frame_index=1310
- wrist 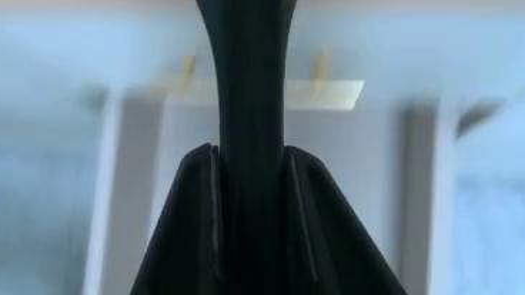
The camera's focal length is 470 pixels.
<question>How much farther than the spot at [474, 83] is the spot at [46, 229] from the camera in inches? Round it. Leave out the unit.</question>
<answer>29</answer>
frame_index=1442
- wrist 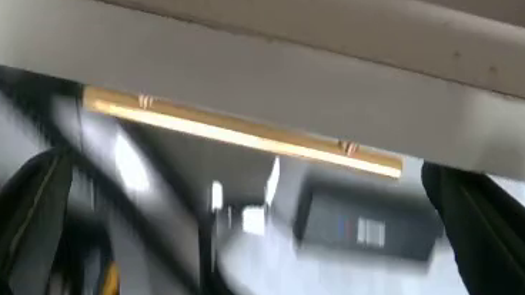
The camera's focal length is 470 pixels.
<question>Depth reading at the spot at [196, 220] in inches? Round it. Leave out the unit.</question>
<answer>20</answer>
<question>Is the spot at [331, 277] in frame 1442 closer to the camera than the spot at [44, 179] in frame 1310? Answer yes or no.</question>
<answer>yes</answer>
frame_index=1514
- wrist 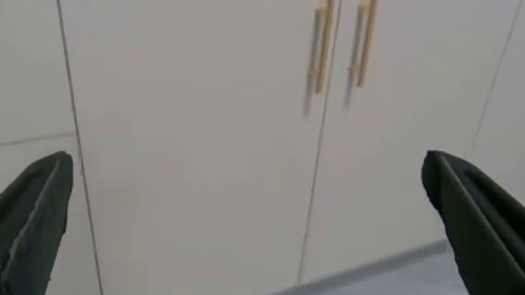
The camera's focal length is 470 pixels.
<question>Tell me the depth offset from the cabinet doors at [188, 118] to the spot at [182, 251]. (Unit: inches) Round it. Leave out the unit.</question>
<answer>5</answer>
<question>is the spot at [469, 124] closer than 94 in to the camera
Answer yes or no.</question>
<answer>yes</answer>
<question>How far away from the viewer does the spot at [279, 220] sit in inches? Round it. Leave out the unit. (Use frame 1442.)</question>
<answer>31</answer>
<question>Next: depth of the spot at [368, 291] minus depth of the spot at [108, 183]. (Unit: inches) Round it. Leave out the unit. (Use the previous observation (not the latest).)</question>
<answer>15</answer>
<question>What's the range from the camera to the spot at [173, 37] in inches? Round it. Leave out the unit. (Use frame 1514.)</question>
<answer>25</answer>
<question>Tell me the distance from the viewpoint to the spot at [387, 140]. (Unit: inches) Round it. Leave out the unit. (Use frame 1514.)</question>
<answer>38</answer>
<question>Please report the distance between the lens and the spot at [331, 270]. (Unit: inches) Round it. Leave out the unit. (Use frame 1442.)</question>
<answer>32</answer>
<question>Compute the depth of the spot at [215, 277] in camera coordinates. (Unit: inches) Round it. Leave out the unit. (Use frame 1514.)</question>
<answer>37</answer>
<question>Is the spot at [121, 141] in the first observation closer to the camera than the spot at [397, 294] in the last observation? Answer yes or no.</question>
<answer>yes</answer>
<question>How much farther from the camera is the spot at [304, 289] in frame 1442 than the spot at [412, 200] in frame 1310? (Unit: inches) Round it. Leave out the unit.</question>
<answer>10</answer>
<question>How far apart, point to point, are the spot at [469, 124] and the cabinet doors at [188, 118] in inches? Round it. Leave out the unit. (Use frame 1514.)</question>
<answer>27</answer>
